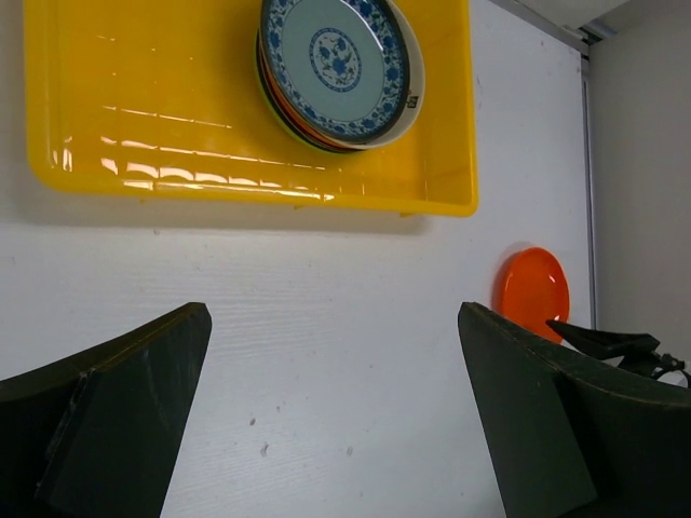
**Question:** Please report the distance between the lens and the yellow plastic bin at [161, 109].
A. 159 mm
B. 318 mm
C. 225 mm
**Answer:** B.

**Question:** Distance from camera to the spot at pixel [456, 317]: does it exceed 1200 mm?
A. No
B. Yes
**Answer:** A.

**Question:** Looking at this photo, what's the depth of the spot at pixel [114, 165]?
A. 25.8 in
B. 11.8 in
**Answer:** B.

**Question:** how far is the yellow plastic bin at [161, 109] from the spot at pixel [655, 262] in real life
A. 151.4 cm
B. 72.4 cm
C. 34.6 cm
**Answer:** B.

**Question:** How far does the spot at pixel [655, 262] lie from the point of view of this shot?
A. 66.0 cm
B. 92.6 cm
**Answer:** A.

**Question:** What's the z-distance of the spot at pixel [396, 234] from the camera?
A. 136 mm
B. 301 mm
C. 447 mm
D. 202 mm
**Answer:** C.

